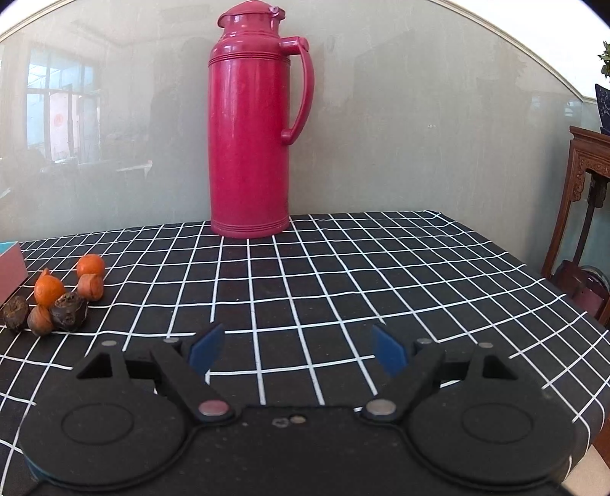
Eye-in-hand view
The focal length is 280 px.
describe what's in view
A table covered in a black cloth with a white grid stands against a shiny pale wall, with a tall pinkish-red flask near the back edge. Some orange and brown fruit-like items are clustered on the left beside part of a pink box. A dark gripper with blue pads fills the bottom of the frame, and a carved wooden stand is on the right.
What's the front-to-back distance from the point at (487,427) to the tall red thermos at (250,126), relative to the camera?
About 12.8 in further away.
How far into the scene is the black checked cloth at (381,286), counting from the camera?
It's 12.2 in away.
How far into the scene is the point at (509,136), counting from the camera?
About 22.5 in from the camera.
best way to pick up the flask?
Grip the side handle and keep it upright.
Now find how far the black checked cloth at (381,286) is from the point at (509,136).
Around 26.5 in.
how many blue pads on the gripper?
two
